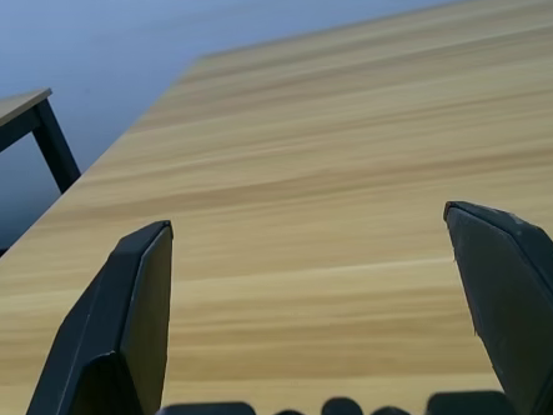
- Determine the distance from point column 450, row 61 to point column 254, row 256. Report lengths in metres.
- 0.36 m
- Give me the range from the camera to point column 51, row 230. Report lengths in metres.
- 0.40 m
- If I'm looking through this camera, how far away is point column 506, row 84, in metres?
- 0.44 m
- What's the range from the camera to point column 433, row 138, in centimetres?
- 38 cm
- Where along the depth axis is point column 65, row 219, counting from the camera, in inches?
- 16 in
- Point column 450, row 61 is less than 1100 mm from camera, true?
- yes
